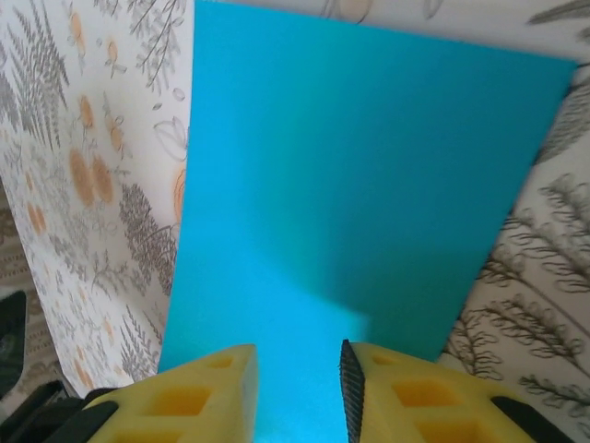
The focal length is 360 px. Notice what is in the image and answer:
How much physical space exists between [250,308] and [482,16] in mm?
108

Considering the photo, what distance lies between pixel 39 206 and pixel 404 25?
409 mm

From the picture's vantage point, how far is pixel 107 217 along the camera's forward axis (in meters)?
0.228

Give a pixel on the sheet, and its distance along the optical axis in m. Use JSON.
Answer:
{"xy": [369, 166], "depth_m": 0.085}

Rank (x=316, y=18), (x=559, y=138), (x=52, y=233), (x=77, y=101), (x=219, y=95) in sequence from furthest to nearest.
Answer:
(x=52, y=233) > (x=77, y=101) > (x=219, y=95) > (x=316, y=18) > (x=559, y=138)

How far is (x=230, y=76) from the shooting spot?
0.351 feet

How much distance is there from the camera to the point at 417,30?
71 millimetres

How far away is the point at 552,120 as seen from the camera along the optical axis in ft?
0.198

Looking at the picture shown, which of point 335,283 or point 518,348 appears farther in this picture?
point 335,283

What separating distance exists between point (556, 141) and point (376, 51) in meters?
0.039

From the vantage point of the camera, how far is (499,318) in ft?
0.246

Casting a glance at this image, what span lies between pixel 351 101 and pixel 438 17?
2.4cm

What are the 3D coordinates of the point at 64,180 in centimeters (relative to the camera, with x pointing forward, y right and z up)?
(27.5, -18.0, 3.1)

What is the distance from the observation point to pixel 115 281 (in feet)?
0.821

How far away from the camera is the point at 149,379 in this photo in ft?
0.231

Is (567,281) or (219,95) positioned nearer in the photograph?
(567,281)

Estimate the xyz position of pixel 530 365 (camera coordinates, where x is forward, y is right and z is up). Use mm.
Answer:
(73, 48, -29)

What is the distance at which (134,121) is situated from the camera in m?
0.167
